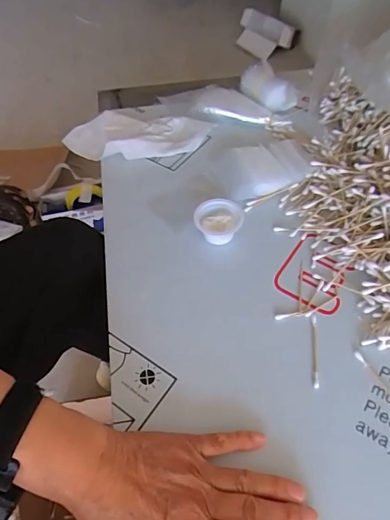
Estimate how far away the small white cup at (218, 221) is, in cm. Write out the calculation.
Opposite edges: (193, 219), (244, 219)
Real size ~ 5.8 cm
Size in the image = 244 - 193 = 51 px
Focal length ~ 390 px
Distance = focal length * real size / size in the image = 390 * 5.8 / 51 = 44.4 cm
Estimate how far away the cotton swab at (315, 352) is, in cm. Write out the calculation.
Opposite edges: (314, 316), (315, 389)
Real size ~ 6.8 cm
Size in the image = sqrt((315 - 314)**2 + (389 - 316)**2) = 73 px
Distance = focal length * real size / size in the image = 390 * 6.8 / 73 = 36.3 cm
